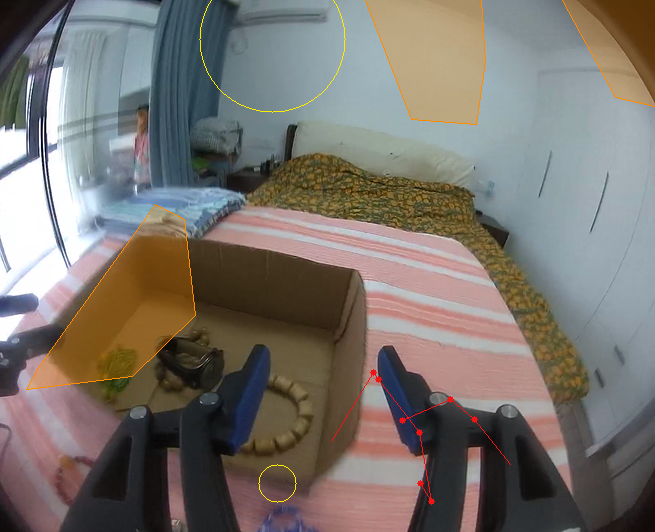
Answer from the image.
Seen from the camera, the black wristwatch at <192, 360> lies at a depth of 0.21 meters.
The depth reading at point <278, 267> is 0.26 meters.
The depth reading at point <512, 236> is 2.04 meters.
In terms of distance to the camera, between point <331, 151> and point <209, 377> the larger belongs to point <331, 151>.
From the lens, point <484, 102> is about 1.54 meters away.
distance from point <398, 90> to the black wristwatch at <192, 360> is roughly 2.44 meters
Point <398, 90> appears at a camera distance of 1.68 meters.
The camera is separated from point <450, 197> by 1.83 meters.
